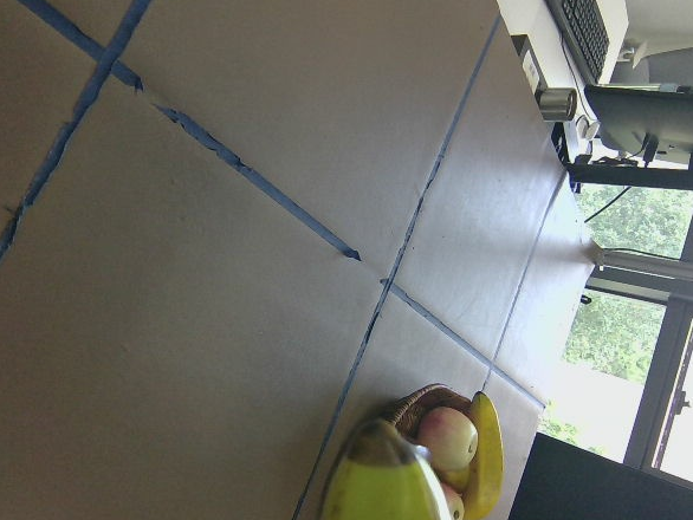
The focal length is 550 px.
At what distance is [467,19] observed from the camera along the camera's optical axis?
67.5 cm

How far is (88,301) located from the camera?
36.3 cm

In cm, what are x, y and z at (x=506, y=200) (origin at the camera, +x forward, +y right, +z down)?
(86.9, 25.1, -9.4)

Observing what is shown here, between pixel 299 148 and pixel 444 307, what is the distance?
0.371 m

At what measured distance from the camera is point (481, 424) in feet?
2.500

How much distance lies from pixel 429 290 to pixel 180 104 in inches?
17.17

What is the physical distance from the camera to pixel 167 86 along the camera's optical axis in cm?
37.9

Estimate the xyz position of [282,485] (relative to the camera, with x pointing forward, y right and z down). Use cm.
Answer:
(56.1, -6.6, 23.2)

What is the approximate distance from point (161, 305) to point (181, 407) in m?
0.091

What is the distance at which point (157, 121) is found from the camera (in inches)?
14.87

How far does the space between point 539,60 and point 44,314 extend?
103.2 cm

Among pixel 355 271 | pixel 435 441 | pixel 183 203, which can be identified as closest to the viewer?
pixel 183 203

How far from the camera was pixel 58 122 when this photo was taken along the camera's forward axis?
0.327 metres

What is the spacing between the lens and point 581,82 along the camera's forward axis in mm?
1313

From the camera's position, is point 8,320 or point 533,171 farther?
point 533,171

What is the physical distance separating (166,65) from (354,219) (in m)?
0.253

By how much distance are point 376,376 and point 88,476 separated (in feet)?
1.166

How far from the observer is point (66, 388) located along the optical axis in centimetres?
36.2

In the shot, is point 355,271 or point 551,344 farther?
point 551,344

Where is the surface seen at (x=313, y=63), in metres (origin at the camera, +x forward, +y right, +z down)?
(0.485, -0.029, -0.173)

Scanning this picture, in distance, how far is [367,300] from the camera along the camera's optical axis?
0.618 metres

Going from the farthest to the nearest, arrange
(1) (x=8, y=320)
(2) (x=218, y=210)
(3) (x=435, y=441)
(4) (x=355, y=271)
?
(3) (x=435, y=441)
(4) (x=355, y=271)
(2) (x=218, y=210)
(1) (x=8, y=320)

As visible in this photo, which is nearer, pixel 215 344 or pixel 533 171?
pixel 215 344
